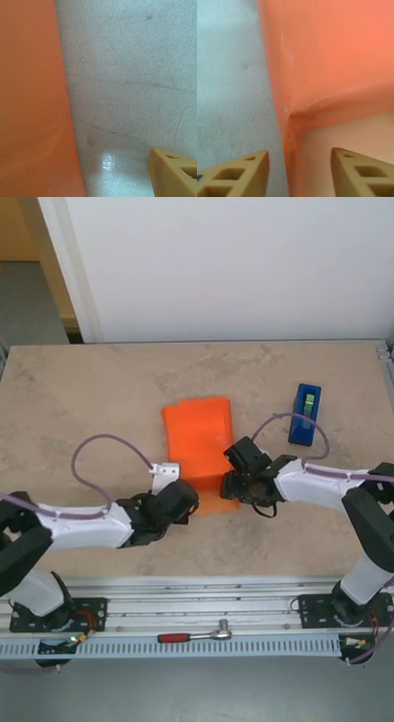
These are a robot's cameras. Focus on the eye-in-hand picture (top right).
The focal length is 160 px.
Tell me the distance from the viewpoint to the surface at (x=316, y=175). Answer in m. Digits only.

0.119

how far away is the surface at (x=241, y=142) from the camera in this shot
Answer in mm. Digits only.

125

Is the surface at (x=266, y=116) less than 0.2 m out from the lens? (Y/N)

Y

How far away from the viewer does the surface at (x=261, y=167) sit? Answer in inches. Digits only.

2.9

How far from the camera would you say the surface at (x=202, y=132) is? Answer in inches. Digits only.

4.9

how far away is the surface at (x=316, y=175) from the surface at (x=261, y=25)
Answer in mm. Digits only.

145

